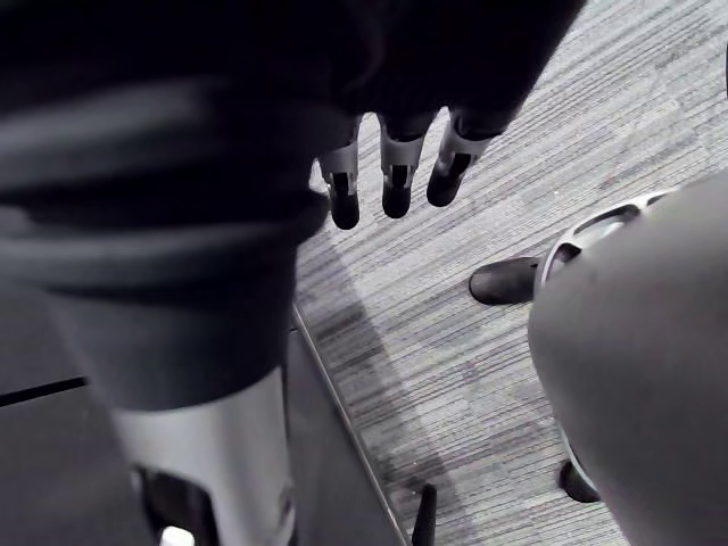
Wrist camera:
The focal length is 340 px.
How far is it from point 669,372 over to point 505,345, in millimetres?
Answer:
456 mm
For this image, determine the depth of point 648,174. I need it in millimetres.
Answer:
504 mm
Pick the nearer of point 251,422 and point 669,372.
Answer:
point 251,422
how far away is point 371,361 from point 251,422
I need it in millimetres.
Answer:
575 mm
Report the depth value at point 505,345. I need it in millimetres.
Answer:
550 mm
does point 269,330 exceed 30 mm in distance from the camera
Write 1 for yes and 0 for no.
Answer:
1
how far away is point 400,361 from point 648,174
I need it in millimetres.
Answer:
473 mm
